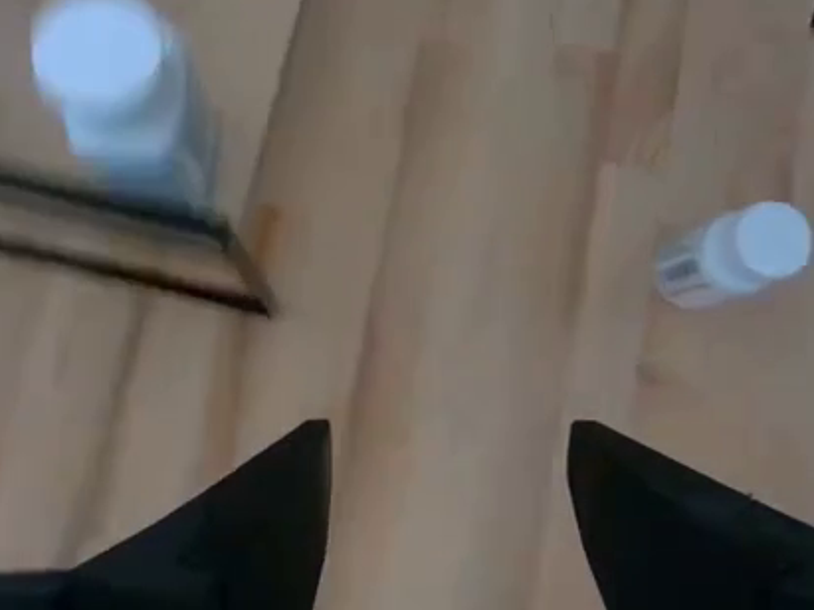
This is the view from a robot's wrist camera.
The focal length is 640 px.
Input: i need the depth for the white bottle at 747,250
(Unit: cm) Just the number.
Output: 34.8
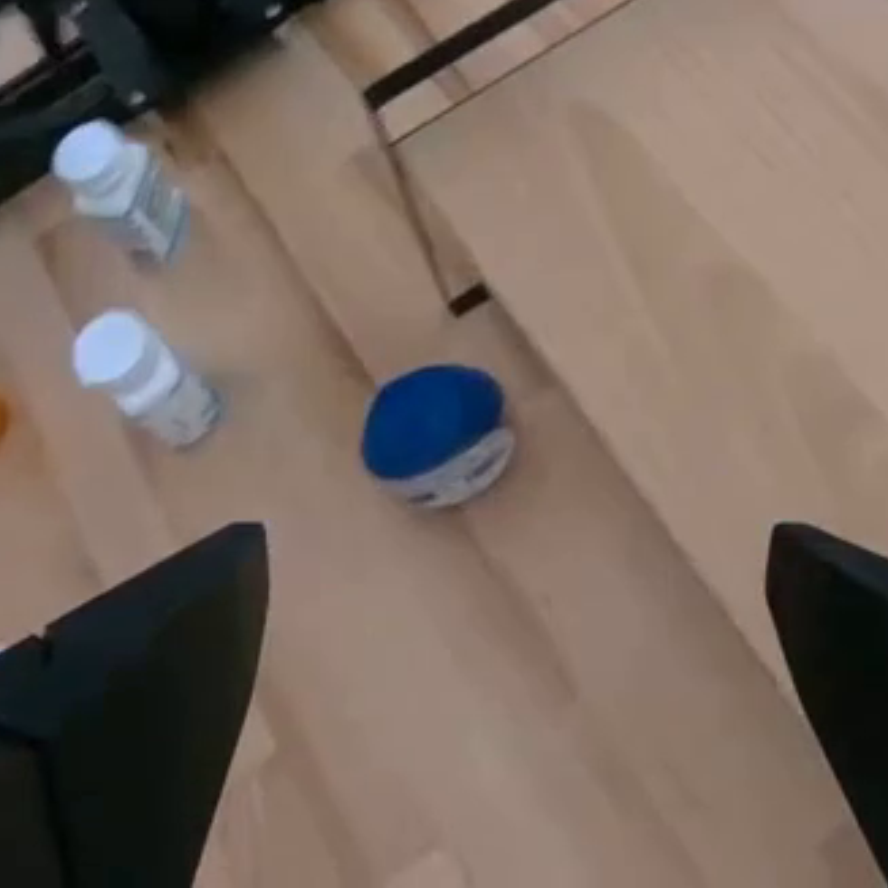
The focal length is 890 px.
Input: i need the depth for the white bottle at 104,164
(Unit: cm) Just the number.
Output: 48.0
